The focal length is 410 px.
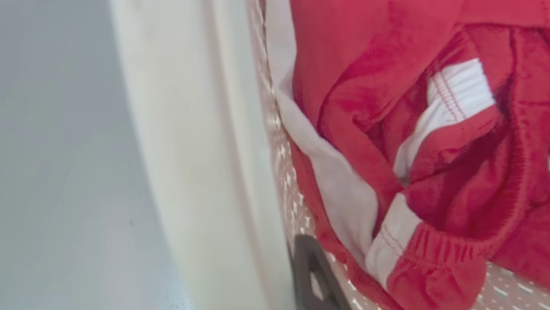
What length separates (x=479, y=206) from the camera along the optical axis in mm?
149

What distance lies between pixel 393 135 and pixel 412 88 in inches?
0.73

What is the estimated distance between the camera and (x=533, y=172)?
159mm

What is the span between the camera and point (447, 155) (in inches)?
5.87

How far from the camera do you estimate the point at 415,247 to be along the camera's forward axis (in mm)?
141

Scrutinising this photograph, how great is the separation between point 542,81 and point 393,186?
0.066 metres

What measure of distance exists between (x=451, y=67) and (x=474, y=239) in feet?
0.196

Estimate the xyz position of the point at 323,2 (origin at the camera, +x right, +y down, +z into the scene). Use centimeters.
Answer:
(1.5, -4.6, 13.3)

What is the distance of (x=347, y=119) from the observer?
0.482 feet

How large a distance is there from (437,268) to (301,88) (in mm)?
80

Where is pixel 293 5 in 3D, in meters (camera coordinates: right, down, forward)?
(0.006, -0.045, 0.134)

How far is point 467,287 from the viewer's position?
149 mm

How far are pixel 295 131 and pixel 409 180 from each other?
5.3 cm

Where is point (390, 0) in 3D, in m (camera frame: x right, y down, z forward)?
(0.035, -0.047, 0.133)

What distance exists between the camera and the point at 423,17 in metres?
0.135

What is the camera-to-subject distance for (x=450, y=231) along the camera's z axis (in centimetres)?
14.7

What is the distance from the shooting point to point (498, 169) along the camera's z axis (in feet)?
0.492

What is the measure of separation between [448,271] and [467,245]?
0.014 metres
